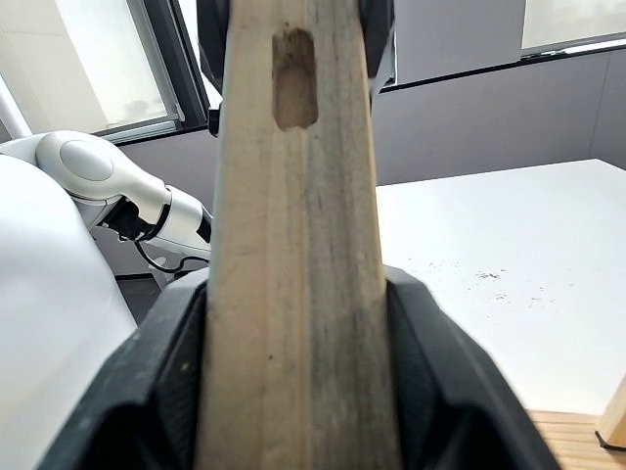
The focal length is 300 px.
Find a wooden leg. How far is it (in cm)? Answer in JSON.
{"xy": [298, 394], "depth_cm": 6.7}
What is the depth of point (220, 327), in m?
0.070
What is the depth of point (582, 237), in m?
0.494
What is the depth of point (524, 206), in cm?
62.0
